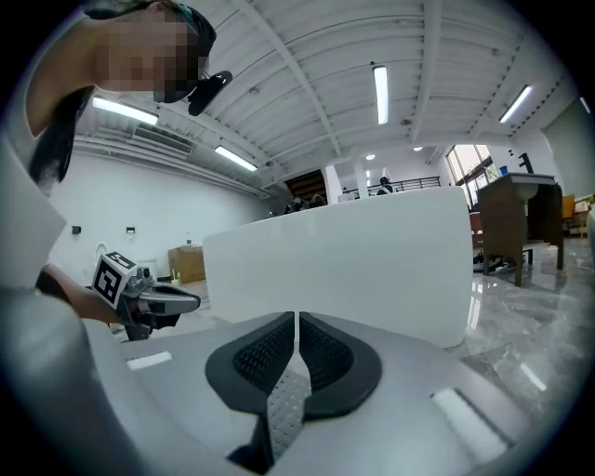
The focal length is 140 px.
the depth at the spot at pixel (384, 126)?
A) 3.72 metres B) 6.07 metres C) 2.27 metres D) 1.39 metres
-> C)
Going by depth from the camera, is the spot at pixel (178, 180) the nearer one relative to the spot at pixel (334, 274)?
A) Yes B) No
-> B)
What's the distance from my viewpoint to the spot at pixel (249, 141)?
A) 2.61 metres B) 1.36 metres
-> A)
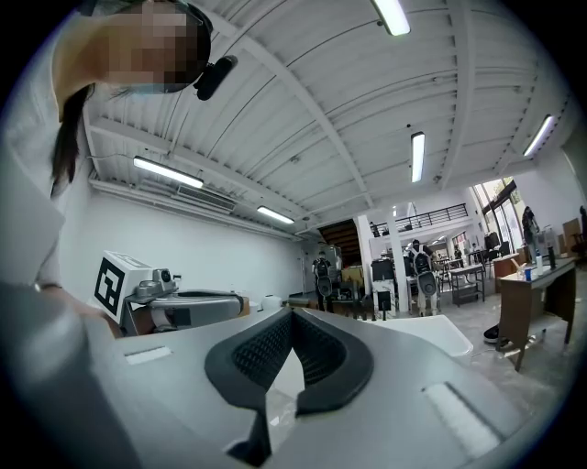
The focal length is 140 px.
the depth at the spot at pixel (344, 255)?
A) 4.79 metres B) 1.40 metres C) 3.18 metres D) 2.11 metres
-> A)
Going by depth from the camera, is the spot at pixel (165, 212) the nearer one relative to the spot at pixel (231, 267)?
A) No B) Yes
-> B)
What's the distance from my viewpoint to the spot at pixel (337, 190)?
A) 1.08 metres B) 1.79 metres C) 2.97 metres
-> C)
